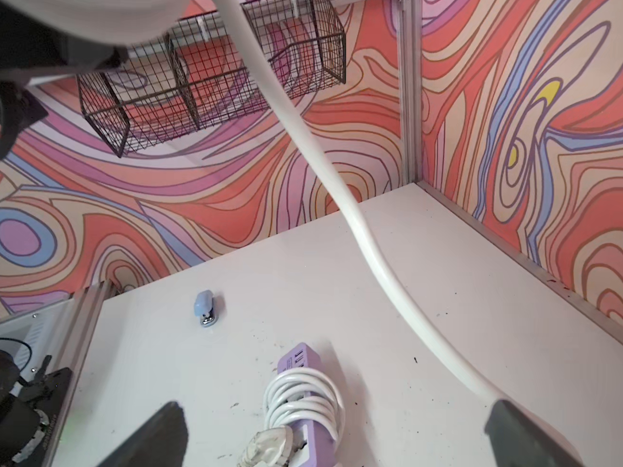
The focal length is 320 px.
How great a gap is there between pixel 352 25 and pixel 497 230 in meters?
0.450

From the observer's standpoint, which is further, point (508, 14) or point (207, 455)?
point (508, 14)

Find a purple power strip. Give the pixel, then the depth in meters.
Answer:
[306,447], 0.301 meters

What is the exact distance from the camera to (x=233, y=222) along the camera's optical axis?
28.70 inches

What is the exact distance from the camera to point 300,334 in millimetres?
484

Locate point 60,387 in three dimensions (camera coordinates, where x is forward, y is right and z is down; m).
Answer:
(0.504, -0.371, 0.214)

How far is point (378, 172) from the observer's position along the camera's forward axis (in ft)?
2.509

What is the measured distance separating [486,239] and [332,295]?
28.9 cm

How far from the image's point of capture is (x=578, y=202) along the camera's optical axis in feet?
1.354

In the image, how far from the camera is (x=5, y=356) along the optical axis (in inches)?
16.18

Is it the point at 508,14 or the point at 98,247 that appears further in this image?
the point at 98,247

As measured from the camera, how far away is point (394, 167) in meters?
0.771

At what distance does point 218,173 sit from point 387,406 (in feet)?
1.665

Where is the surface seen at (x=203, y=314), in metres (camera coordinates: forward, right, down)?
(0.531, -0.171, 0.122)

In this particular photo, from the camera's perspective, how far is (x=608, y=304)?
410 millimetres

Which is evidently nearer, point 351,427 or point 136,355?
point 351,427

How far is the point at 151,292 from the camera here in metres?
0.642

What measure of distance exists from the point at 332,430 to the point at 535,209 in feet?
1.407
